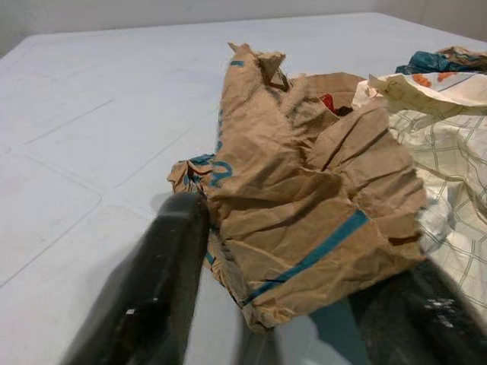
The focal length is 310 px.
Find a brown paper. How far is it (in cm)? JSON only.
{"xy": [315, 193], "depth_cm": 7.6}
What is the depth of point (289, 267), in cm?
7.8
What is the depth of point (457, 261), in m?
0.120
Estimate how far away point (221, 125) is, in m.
0.091
